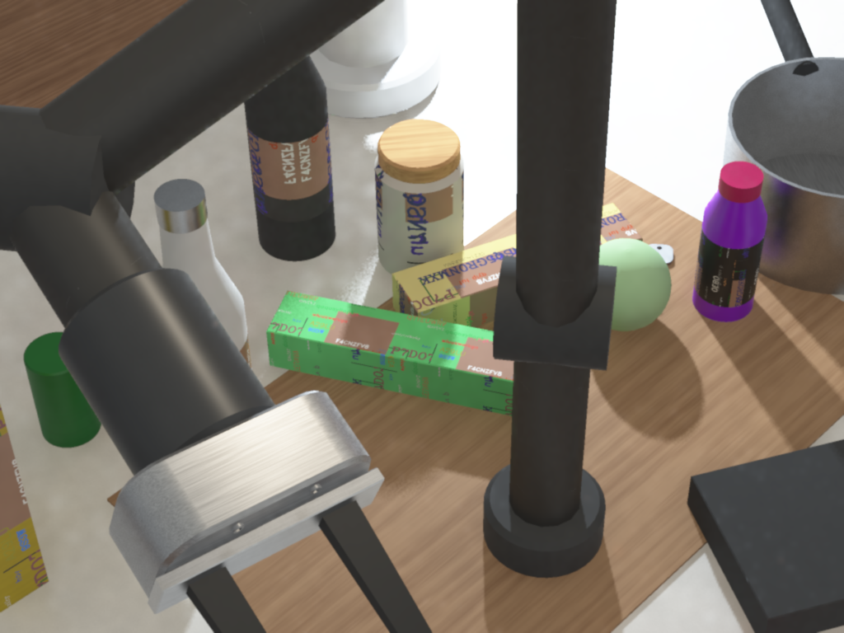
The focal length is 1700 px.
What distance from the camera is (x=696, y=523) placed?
43.81 inches

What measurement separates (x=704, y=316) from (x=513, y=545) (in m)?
0.278

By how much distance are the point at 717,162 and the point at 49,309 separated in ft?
1.779

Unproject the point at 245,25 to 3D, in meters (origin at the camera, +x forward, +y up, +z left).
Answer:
(0.667, 0.114, 0.069)

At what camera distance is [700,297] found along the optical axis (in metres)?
1.244

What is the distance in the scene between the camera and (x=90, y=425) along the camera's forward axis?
116.6cm

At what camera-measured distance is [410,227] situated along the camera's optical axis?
1235 millimetres

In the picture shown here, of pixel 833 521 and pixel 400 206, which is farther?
pixel 400 206

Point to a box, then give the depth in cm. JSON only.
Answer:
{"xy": [390, 352], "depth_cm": 117.9}

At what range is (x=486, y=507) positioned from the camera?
1.083 meters

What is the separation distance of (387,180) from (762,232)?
268mm

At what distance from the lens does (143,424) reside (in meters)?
0.634

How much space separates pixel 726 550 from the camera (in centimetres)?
106.8

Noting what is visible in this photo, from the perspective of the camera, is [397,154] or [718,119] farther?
[718,119]

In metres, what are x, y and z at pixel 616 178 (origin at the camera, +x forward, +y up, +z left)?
(1.365, 0.111, -0.155)

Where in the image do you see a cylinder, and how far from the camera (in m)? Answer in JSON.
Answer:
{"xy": [58, 396], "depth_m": 1.133}

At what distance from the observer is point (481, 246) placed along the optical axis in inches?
49.50

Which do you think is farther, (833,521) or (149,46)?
(833,521)

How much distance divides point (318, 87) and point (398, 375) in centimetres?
21.4
